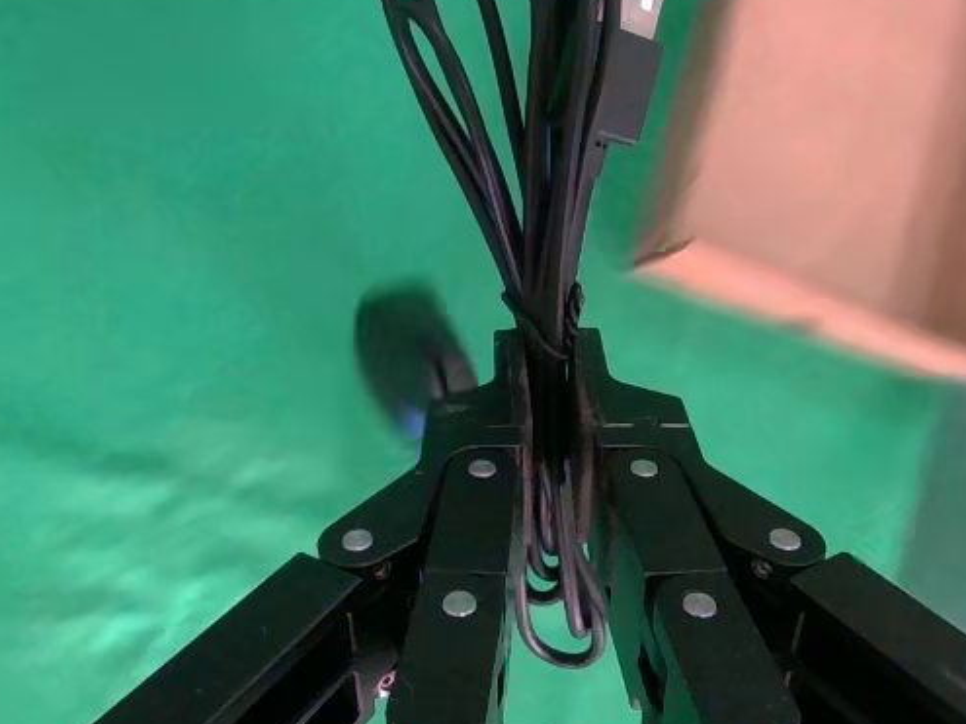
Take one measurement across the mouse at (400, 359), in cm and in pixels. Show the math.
Real span ≈ 4.6 cm
Endpoints: (360, 378), (457, 333)
Span in pixels = sqrt((457 - 360)^2 + (378 - 333)^2) = 107 px
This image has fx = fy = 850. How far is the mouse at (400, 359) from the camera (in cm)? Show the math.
Depth = focal length * real span / span in pixels = 850 * 4.6 / 107 = 36.5 cm
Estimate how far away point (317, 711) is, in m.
0.089
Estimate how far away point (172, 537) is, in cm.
34.0
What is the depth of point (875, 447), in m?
0.426
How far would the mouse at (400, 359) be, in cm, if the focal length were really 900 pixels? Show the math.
Depth = focal length * real span / span in pixels = 900 * 4.6 / 107 = 38.7 cm
